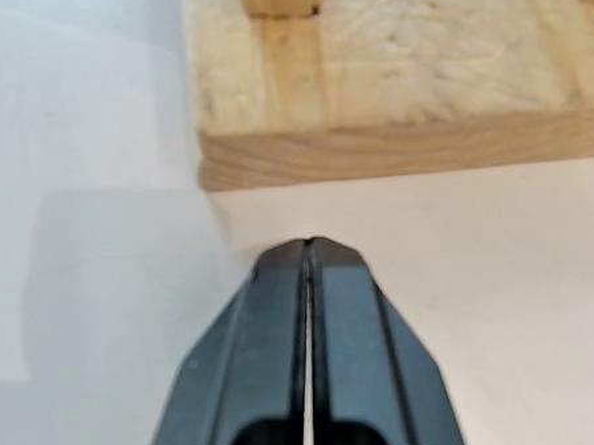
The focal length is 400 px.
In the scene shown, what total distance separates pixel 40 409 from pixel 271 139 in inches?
3.11

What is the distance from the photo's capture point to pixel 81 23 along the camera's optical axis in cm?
12.4

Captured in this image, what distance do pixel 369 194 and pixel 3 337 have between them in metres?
0.096

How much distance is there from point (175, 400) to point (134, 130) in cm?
8.0

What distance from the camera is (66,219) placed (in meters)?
0.104

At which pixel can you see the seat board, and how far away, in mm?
[424,48], 104 mm

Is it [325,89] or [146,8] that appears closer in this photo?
[325,89]

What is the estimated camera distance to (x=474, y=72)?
10.4cm

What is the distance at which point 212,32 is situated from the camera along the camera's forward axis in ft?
0.332

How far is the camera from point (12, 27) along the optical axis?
0.122 metres

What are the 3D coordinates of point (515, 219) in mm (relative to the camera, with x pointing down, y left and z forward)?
(-1, -63, 116)

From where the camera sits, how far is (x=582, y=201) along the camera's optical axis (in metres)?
0.121

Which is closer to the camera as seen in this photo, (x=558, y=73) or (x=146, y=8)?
(x=558, y=73)

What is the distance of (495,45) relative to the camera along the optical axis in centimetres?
10.8

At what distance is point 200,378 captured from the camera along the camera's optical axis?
6.0cm

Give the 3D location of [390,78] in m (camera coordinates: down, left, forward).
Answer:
(-0.035, -0.023, 0.100)

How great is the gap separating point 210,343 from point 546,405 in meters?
0.090

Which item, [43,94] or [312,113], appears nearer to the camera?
[312,113]
